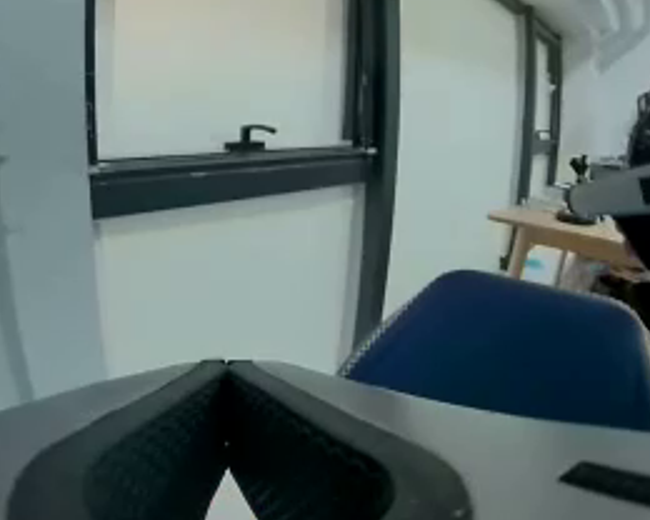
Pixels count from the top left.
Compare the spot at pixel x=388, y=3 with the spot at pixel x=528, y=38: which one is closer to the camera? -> The spot at pixel x=388, y=3
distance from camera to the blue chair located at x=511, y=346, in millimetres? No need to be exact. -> Roughly 506 mm
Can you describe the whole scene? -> The view looks past two dark gripper fingers across a grey surface towards a blue chair back. Behind it are windows with dark frames and pale panes, one with a black handle. On the right there is a light wooden table with dark equipment on and around it.
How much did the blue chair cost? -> I can't tell its price from the photo.
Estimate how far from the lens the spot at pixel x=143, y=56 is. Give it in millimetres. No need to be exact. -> Roughly 620 mm
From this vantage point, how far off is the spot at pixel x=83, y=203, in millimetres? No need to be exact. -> Roughly 323 mm
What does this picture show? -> It shows a gripper's dark fingers over a grey surface, with a blue chair behind it and dark-framed windows along a pale wall.
